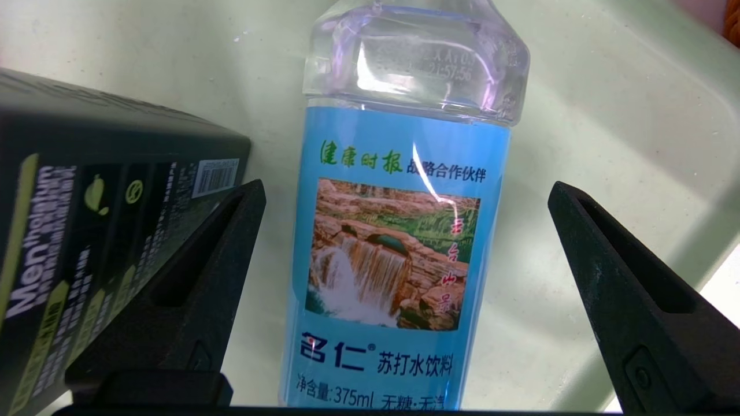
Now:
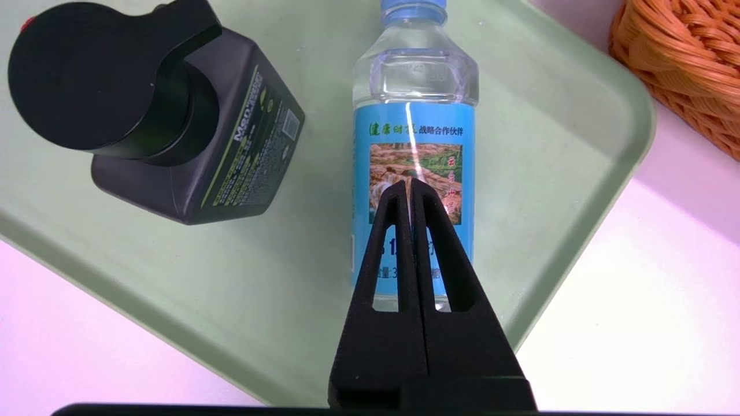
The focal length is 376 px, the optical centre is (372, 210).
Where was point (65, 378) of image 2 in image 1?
out of view
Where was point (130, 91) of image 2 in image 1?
moved
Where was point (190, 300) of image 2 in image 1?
hidden
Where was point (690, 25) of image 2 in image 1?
out of view
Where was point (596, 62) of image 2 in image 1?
[704, 53]
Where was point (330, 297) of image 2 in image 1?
hidden
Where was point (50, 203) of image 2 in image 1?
out of view
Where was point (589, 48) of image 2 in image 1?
[699, 31]
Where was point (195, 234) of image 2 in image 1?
hidden
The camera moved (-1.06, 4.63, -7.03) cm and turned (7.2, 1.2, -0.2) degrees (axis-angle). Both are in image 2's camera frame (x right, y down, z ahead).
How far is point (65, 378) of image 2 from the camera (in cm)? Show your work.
Match in image 1: out of view, so can't triangulate
Depth: about 21.9 cm
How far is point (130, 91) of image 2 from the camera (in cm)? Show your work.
Match in image 1: it moved, so can't triangulate
Depth: about 8.0 cm
